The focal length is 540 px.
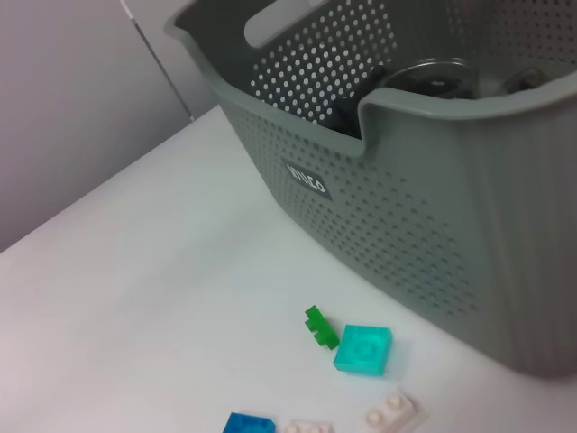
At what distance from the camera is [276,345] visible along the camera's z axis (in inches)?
16.11

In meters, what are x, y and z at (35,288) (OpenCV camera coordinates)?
(-0.285, 0.076, 0.608)

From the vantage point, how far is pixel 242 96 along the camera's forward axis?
36.5 cm

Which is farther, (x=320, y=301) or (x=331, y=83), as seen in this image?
(x=331, y=83)

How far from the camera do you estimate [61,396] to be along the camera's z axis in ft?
1.522

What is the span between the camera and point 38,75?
0.754m

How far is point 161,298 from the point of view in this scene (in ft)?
1.656

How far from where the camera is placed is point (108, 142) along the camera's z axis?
83.5cm

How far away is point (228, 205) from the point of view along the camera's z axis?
1.876 feet

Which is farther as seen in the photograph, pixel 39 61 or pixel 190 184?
pixel 39 61

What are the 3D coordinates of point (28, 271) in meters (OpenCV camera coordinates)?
(-0.308, 0.061, 0.640)

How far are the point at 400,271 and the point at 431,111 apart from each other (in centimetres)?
15.6

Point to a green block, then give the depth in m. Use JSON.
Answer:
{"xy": [321, 326], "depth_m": 0.387}

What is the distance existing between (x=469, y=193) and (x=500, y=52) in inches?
13.53

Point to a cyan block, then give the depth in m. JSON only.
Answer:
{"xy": [362, 348], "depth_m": 0.365}

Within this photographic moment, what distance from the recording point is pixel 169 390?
1.377ft

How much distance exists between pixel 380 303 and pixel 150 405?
0.626 ft

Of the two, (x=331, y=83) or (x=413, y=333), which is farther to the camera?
(x=331, y=83)

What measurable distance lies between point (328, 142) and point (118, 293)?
13.30 inches
